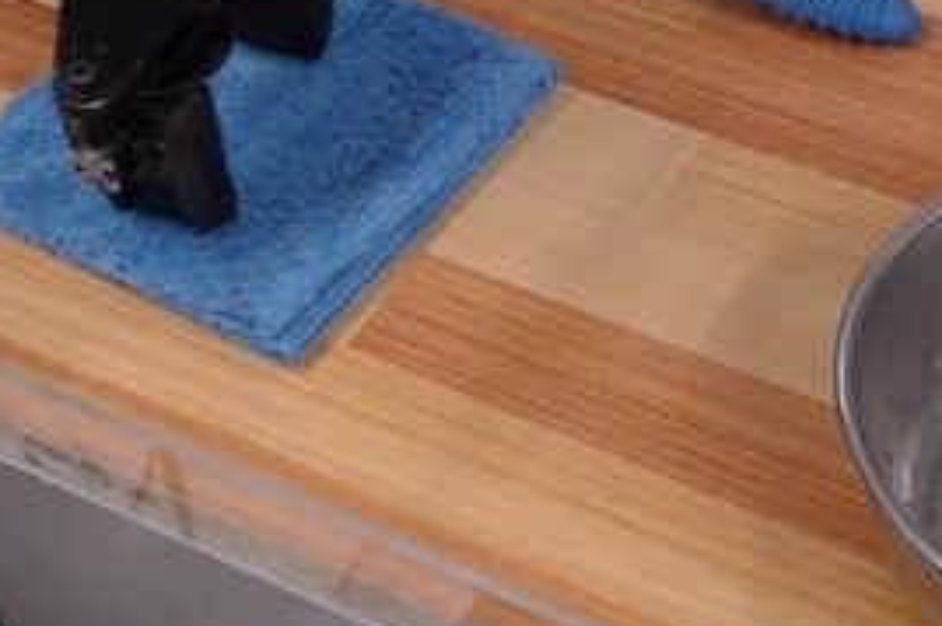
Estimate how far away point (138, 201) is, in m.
0.465
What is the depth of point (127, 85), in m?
0.422
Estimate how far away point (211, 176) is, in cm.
44.8
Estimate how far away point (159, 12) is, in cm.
42.0
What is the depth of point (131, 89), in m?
0.421
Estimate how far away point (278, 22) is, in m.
0.497
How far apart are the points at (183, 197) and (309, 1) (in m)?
0.065
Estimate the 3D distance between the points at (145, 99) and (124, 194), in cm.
4.6
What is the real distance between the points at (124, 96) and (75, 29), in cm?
1.6
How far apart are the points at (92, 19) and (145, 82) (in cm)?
1.6
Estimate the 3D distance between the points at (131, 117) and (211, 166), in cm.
2.5
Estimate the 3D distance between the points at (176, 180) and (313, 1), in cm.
6.7
